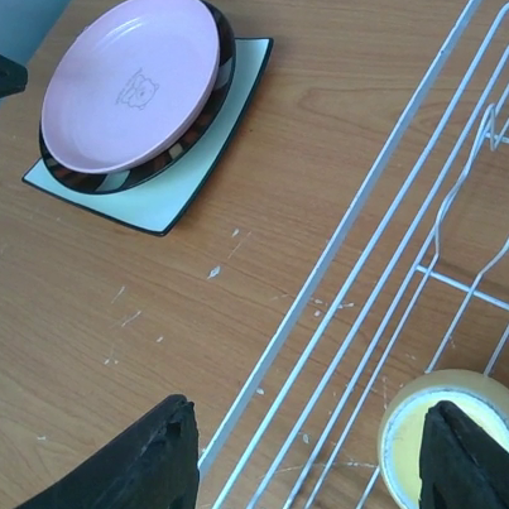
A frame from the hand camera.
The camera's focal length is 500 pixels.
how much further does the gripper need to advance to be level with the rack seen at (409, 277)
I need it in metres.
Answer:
0.237 metres.
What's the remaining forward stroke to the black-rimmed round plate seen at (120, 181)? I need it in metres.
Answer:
0.342 metres.
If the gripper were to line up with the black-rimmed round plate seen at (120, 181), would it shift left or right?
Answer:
Left.
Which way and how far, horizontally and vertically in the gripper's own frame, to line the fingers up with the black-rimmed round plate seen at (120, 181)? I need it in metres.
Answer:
Left: 0.171 metres and down: 0.076 metres.
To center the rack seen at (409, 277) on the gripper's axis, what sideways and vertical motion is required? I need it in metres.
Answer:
Right: 0.069 metres and down: 0.110 metres.
